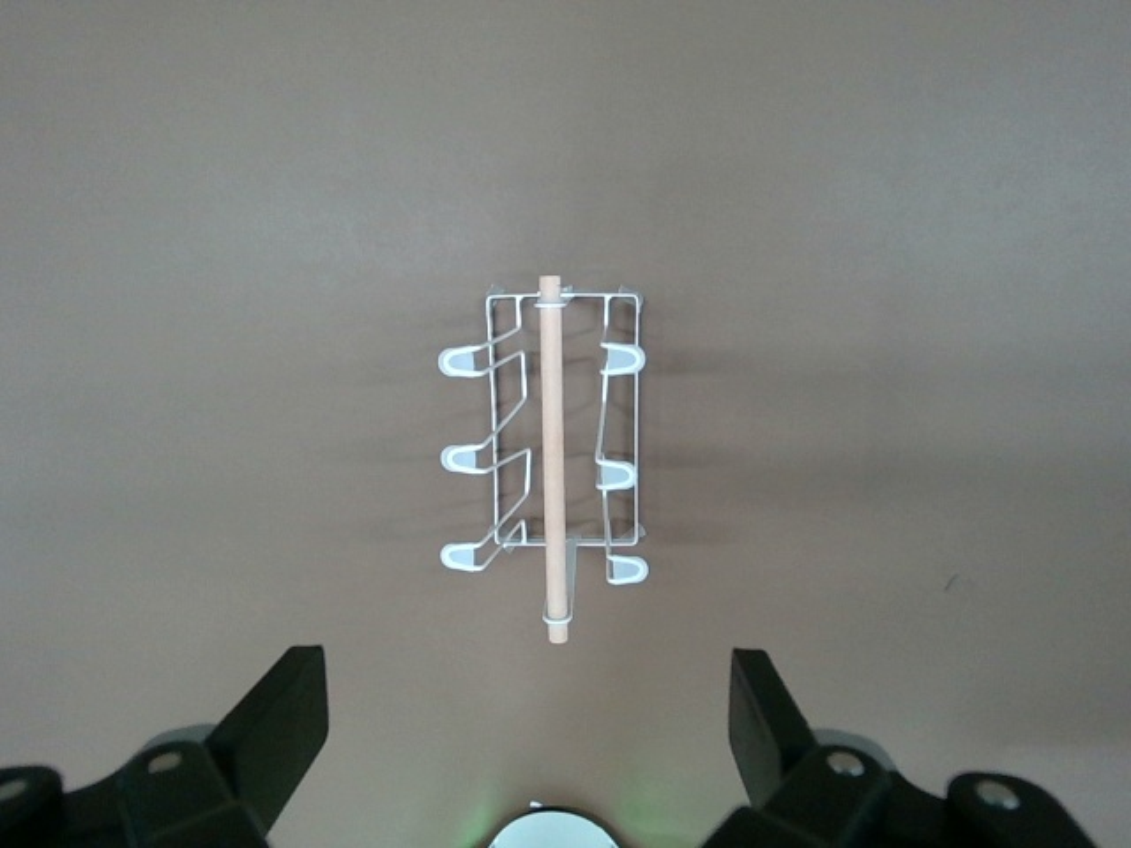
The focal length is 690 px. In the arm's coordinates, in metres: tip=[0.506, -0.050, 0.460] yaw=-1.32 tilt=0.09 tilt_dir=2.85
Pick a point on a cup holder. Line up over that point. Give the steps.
Cup holder: at (546, 442)
Spot straight below the gripper: (583, 415)
Error right in the picture ≈ -0.019 m
Error up in the picture ≈ 0.008 m (as if seen from straight overhead; perspective puts the point's pixel below the landing spot)
Picture right, in the arm's axes = (cos(yaw), sin(yaw)) = (cos(-1.32), sin(-1.32)) = (0.248, -0.969)
Picture up, in the arm's axes = (-sin(yaw), cos(yaw)) = (0.969, 0.248)
Move = error right × picture right + error up × picture up = -0.019 × (0.248, -0.969) + 0.008 × (0.969, 0.248) = (0.003, 0.020) m
Goal = tip + move = (0.506, -0.050) + (0.003, 0.020) = (0.509, -0.030) m
Distance to move = √(0.003² + 0.020²) = 0.02022 m
Already lined up (within 0.02 m)? 0.02022 ≥ 0.02, so no
